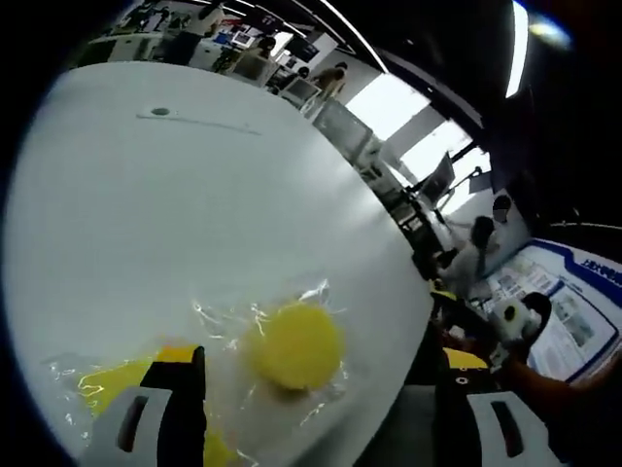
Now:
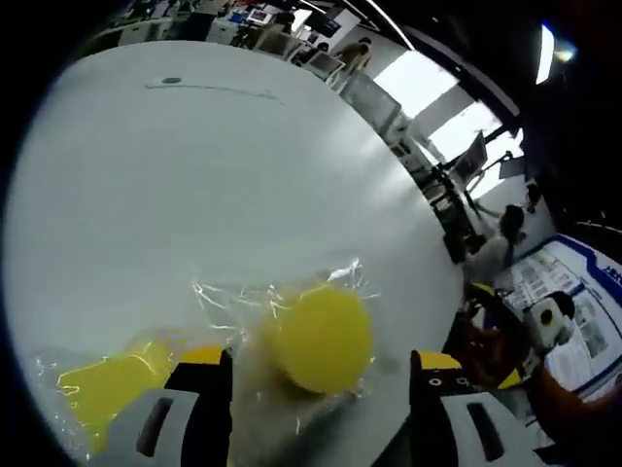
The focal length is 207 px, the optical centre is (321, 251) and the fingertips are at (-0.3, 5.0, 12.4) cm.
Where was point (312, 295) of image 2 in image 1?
[288, 311]
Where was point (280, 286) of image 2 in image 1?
[262, 304]
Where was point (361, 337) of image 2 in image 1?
[330, 346]
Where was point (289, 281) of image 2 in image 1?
[269, 299]
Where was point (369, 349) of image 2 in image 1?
[339, 356]
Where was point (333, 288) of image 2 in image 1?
[305, 305]
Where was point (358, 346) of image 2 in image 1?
[328, 354]
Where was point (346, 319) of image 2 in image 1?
[316, 329]
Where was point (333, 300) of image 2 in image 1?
[305, 315]
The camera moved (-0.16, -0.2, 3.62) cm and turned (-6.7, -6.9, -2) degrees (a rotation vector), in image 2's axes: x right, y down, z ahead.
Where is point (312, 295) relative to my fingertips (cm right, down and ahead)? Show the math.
Match in image 1: (288, 311)
Lens distortion: too large to triangulate
Estimated depth ≈ 12.7 cm
Right of the camera = (x − centre x) × depth / focal length = (312 − 321) × 12.7 / 207 = -0.6 cm
Down from the camera = (y − centre y) × depth / focal length = (295 − 251) × 12.7 / 207 = 2.7 cm
From the fingertips = (right, down, depth) − fingertips = (-0.6, 2.7, 12.7) − (-0.3, 5.0, 12.4) = (-0.3, -2.3, 0.3) cm
Between the fingers? no
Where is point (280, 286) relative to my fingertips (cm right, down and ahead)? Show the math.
Match in image 1: (262, 304)
Lens distortion: too large to triangulate
Estimated depth ≈ 16.2 cm
Right of the camera = (x − centre x) × depth / focal length = (280 − 321) × 16.2 / 207 = -3.2 cm
Down from the camera = (y − centre y) × depth / focal length = (286 − 251) × 16.2 / 207 = 2.7 cm
From the fingertips = (right, down, depth) − fingertips = (-3.2, 2.7, 16.2) − (-0.3, 5.0, 12.4) = (-2.9, -2.3, 3.8) cm
Between the fingers? no
